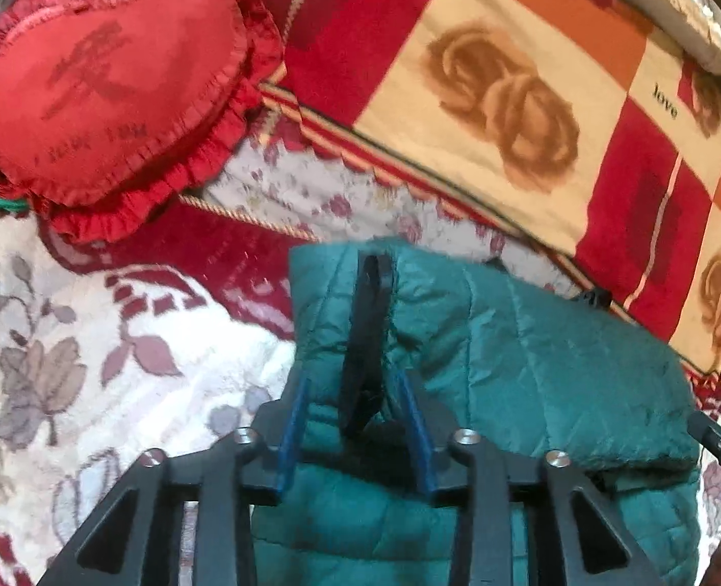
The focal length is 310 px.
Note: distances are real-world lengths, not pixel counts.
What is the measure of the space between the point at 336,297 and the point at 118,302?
8.28 inches

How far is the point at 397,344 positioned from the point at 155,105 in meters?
0.316

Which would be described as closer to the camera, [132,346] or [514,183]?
[132,346]

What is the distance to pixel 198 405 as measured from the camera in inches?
6.75

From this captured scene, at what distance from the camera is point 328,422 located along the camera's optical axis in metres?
0.150

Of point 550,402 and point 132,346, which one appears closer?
point 550,402

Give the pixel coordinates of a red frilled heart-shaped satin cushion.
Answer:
(106, 92)

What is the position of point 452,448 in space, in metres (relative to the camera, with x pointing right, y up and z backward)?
(0.024, -0.040, -0.071)

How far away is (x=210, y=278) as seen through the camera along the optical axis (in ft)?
0.881

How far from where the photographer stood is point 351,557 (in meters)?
0.109

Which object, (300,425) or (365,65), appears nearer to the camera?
(300,425)

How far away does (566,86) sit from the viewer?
244 mm

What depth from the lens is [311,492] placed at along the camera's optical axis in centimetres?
12.9

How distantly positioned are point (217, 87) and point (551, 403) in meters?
0.396

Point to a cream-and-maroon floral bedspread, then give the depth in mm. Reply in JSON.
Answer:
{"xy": [101, 327], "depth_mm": 205}

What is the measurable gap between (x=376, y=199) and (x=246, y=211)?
146mm

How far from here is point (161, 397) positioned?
0.567ft

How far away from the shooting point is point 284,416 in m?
0.087

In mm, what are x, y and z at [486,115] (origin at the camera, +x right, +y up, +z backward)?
(133, 187, -273)
